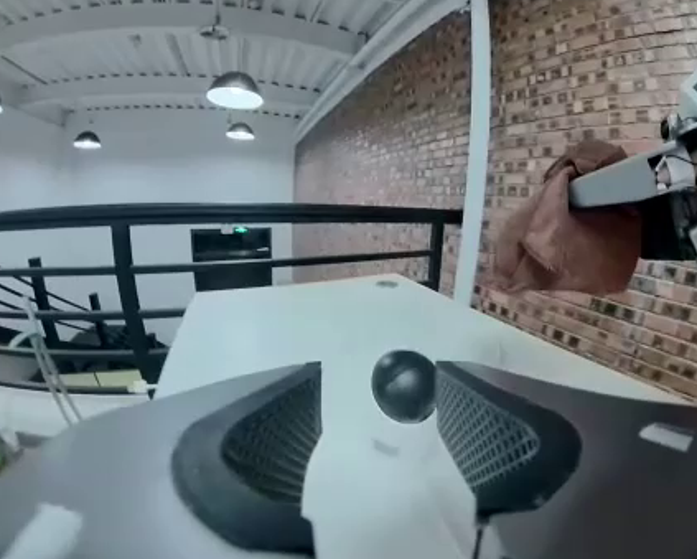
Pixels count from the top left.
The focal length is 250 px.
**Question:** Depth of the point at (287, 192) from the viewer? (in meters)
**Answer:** 5.696 m

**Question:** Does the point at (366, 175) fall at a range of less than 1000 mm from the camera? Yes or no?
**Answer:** no

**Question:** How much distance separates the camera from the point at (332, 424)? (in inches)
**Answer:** 10.4 in

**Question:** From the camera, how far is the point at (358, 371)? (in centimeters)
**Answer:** 35.3 cm

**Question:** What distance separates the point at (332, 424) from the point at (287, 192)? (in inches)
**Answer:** 238.0 in

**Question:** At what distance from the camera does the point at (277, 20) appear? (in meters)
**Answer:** 1.712 m

